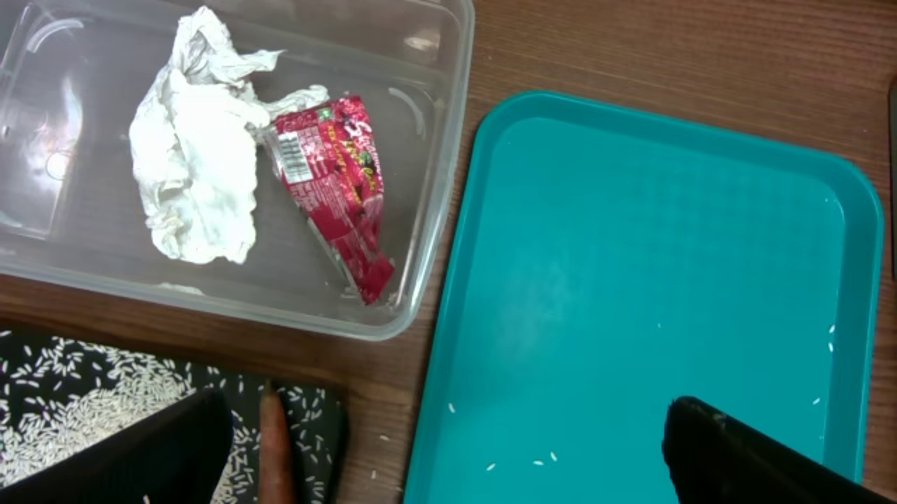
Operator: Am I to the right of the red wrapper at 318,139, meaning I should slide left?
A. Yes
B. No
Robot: A.
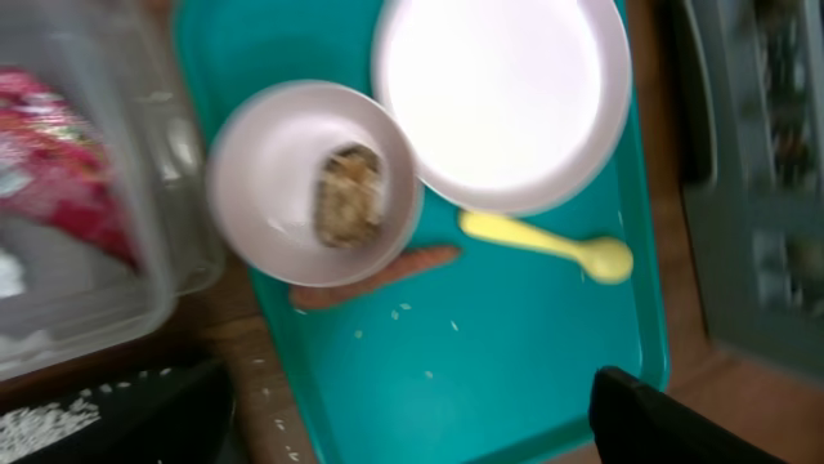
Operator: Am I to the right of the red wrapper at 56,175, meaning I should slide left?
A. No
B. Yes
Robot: B.
